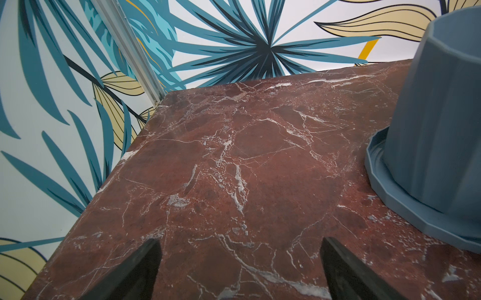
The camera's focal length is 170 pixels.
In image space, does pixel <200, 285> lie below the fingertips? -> Yes.
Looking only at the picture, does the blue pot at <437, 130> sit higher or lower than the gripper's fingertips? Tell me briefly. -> In the picture, the blue pot at <437, 130> appears higher than the gripper's fingertips.
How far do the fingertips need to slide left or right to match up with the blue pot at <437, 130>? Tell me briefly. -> It comes to 5.4 inches to the right.
